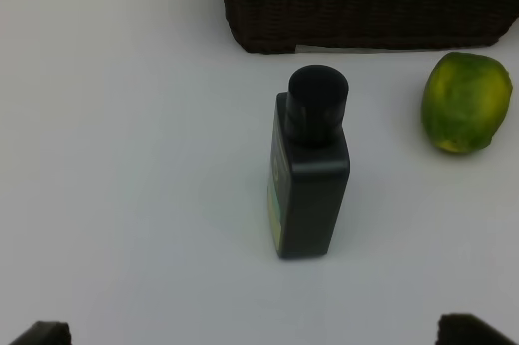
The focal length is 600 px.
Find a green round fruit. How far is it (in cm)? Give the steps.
Location: (466, 103)
Endpoints: (453, 153), (476, 55)
Apparent span = sqrt((476 - 453)^2 + (153 - 55)^2) = 101 px
Physical span ≈ 7.6 cm
Depth = focal length * physical span / apparent span = 600 * 7.6 / 101 = 45.1 cm
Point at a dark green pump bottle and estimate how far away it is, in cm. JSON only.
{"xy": [308, 170], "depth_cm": 33.4}
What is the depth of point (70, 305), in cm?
39.1
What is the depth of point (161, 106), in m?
0.49
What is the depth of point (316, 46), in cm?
53.0
